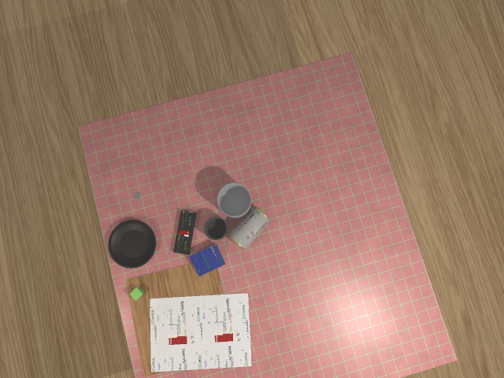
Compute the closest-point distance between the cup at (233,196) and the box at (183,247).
about 0.076 meters
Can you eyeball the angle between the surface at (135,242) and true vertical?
about 90 deg
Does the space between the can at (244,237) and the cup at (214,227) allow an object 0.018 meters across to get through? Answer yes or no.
no
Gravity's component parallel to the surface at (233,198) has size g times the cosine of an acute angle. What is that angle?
about 90 deg
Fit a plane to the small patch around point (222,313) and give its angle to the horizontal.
about 0 deg
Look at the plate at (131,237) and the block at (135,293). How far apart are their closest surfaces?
about 0.056 meters
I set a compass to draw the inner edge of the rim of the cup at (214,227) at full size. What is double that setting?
about 0.063 meters
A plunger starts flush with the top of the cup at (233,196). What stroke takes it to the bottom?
about 0.092 meters
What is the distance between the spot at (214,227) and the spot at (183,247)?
about 0.113 meters
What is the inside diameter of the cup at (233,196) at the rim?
about 0.095 meters
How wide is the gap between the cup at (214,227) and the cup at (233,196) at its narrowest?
about 0.015 meters
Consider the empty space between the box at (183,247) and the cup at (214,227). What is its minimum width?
about 0.036 meters
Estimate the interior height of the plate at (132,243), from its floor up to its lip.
about 0.015 meters
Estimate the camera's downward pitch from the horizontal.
about 82 deg
